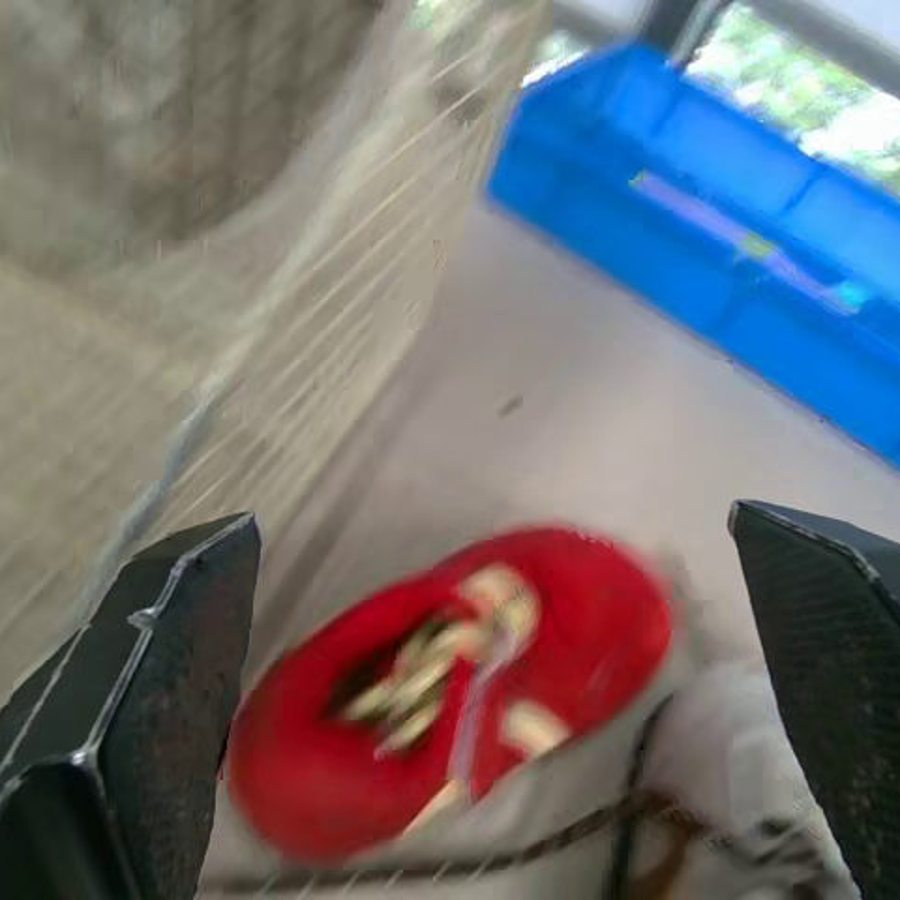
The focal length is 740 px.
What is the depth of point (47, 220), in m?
0.293
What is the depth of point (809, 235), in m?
0.528
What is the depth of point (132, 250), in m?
0.299
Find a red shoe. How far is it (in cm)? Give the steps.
Position in the image: (494, 657)
Edges: (386, 589), (499, 777)
Size in pixels = sqrt((499 - 386)**2 + (777 - 589)**2) = 219 px
Physical size ~ 5.9 cm
Distance from the camera = focal length * physical size / size in pixels = 740 * 5.9 / 219 = 19.9 cm
